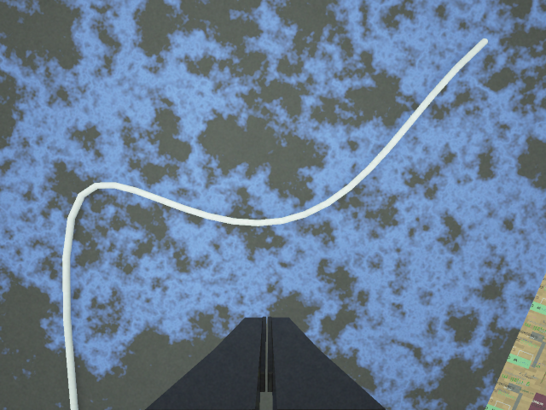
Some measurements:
> quick q: pixel <122, 240> under 4 inches from the cam?
[A] Yes
[B] No
B
> How far away does pixel <123, 84> sit from the point where this was shot?
[A] 12 inches
[B] 8 inches
[C] 17 inches
B
> Find the depth of pixel <165, 290>.
[A] 20 inches
[B] 8 inches
[C] 5 inches
[D] 13 inches
B
> Please verify whether the lens is less than 20 inches from pixel <267, 287>.
[A] No
[B] Yes
B
> distance camera pixel <439, 160>
[A] 3 inches
[B] 8 inches
[C] 13 inches
[D] 5 inches
B
> Depth to pixel <525, 133>, please.
[A] 8 inches
[B] 4 inches
A
> Tell me the distance between pixel <529, 143> and pixel <267, 287>.
[A] 9 inches
[B] 4 inches
A
> What is the Euclidean distance between pixel <122, 240> and pixel <439, 160>?
[A] 5 inches
[B] 10 inches
B
